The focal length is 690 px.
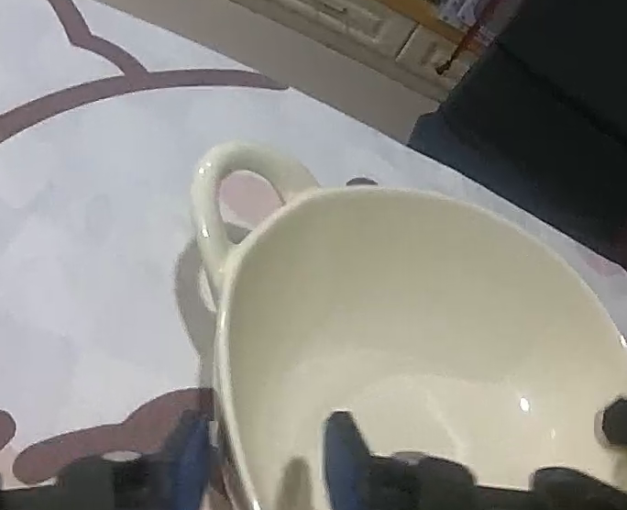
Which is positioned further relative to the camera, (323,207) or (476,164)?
(476,164)

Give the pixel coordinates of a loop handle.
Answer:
(222, 196)

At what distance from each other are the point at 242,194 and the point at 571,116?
0.841 meters

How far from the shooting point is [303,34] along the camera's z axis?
6.258 ft

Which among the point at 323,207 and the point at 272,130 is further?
the point at 272,130

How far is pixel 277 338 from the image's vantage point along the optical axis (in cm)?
20.4

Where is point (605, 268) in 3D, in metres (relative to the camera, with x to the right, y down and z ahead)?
(0.175, 0.007, 0.384)

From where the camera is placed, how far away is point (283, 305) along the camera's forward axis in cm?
20.5

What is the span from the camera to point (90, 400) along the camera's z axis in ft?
0.656

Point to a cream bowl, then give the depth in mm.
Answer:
(419, 334), 239 mm

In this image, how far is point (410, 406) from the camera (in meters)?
0.231

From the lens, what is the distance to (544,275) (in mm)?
236

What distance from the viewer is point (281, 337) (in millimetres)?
207

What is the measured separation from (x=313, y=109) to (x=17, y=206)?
0.544ft

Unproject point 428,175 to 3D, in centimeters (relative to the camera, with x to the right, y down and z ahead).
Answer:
(6.0, -4.1, 35.2)

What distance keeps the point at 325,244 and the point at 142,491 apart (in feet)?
0.417

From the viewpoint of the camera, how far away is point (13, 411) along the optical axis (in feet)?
0.609

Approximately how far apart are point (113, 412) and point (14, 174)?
100mm

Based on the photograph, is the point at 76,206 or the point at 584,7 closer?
the point at 76,206
